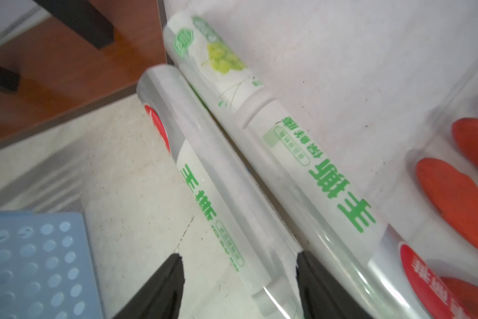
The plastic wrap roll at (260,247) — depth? ~11.7 cm.
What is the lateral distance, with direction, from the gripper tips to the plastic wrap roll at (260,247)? Right by 1.4 cm.
